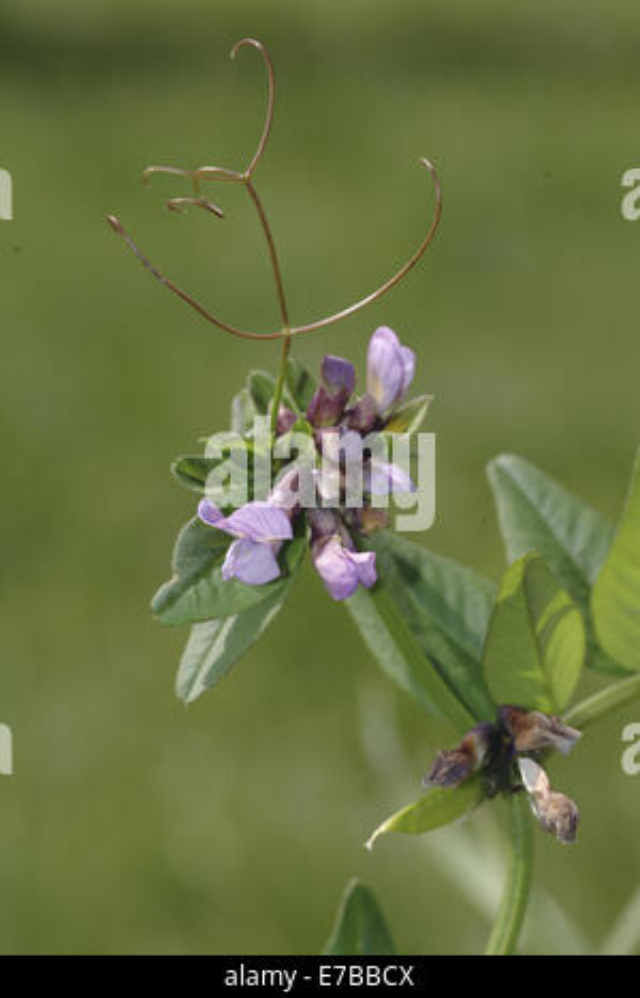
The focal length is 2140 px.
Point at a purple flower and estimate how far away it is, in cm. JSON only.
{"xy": [250, 540], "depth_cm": 26.1}
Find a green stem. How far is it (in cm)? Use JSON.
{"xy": [515, 881], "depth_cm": 28.1}
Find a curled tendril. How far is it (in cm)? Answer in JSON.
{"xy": [263, 222], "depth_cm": 26.1}
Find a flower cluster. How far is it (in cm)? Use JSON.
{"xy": [331, 489], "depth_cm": 26.4}
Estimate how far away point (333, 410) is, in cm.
27.0
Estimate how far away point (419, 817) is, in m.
0.278
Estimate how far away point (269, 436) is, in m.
0.268
